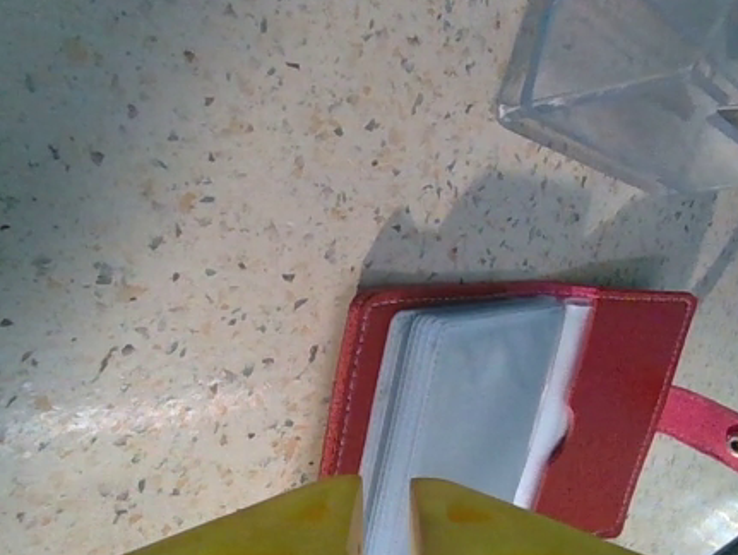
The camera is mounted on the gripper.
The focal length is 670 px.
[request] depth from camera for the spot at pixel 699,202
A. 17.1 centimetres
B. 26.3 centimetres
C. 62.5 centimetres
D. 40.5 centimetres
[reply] B. 26.3 centimetres
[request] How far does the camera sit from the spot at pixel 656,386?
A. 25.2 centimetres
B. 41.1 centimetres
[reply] A. 25.2 centimetres
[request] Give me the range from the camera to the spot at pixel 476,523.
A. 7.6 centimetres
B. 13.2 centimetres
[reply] A. 7.6 centimetres
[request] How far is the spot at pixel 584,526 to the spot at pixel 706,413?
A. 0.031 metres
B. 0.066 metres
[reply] B. 0.066 metres
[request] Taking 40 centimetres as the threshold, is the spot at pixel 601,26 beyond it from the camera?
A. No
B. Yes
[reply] A. No
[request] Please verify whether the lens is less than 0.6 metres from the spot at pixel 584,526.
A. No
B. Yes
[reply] B. Yes
